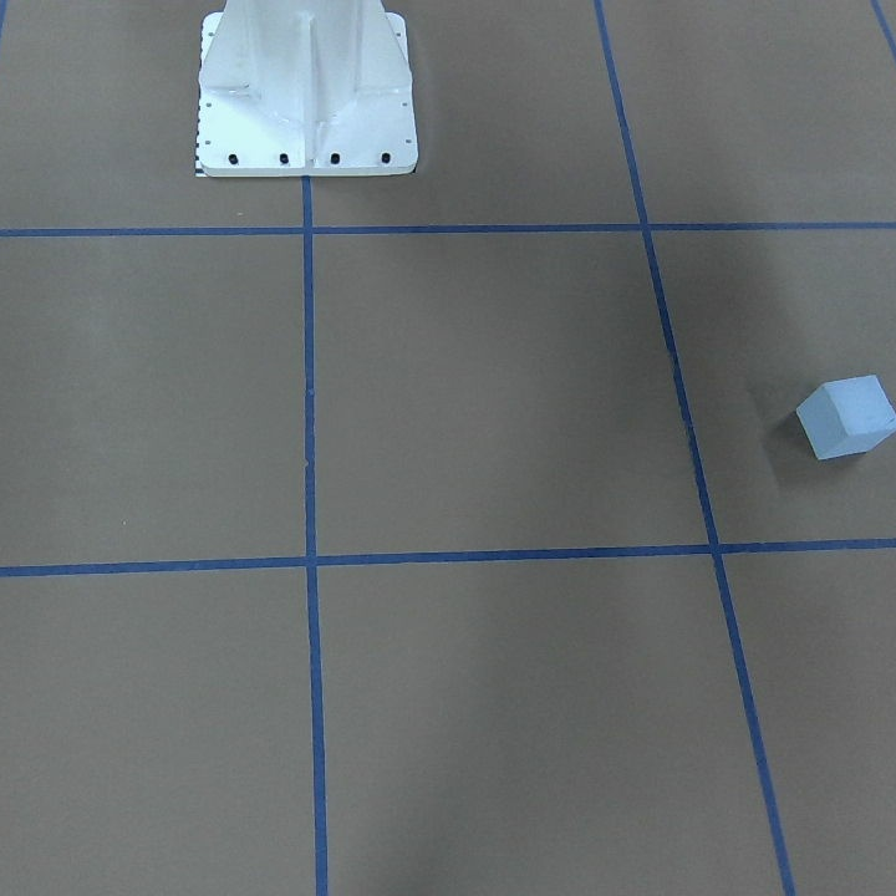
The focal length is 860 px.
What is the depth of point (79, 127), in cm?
104.8
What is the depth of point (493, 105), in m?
1.092
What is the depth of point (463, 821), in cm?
74.5
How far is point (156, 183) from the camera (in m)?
1.016
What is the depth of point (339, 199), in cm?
102.0
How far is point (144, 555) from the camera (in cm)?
82.6
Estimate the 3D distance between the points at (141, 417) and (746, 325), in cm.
67.7
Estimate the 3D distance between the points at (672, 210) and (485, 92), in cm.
28.4
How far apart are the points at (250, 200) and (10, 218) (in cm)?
27.3
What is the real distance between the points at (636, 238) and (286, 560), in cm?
56.6
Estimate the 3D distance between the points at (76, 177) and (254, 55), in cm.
25.2
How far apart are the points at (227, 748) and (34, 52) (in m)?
0.885
